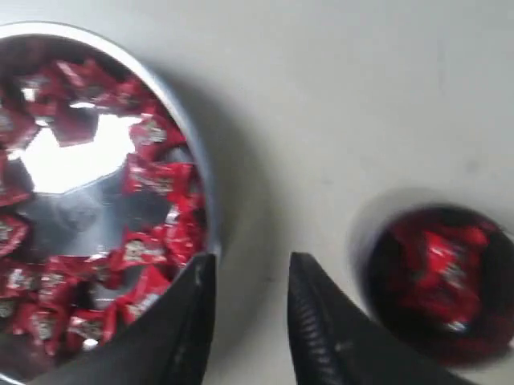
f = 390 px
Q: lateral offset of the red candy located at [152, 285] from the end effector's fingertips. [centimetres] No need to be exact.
6 centimetres left
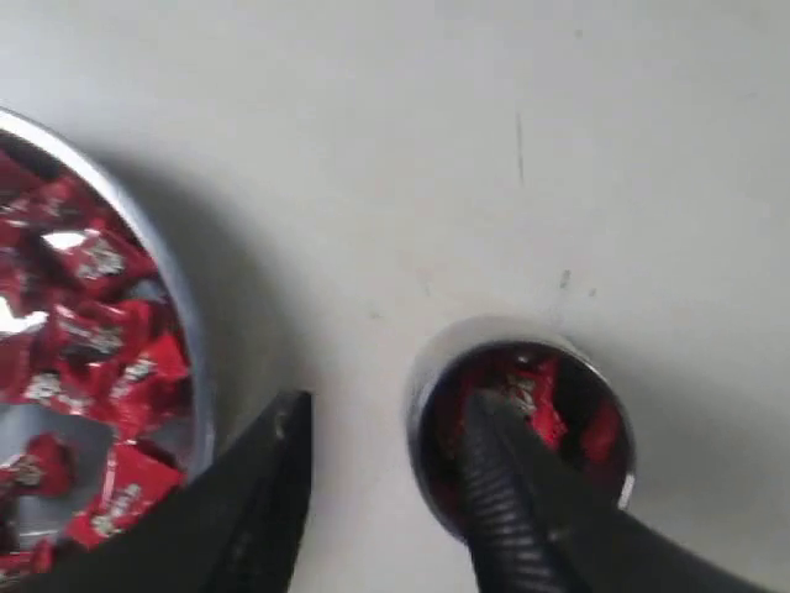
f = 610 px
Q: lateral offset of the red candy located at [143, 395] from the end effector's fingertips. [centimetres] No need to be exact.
10 centimetres left
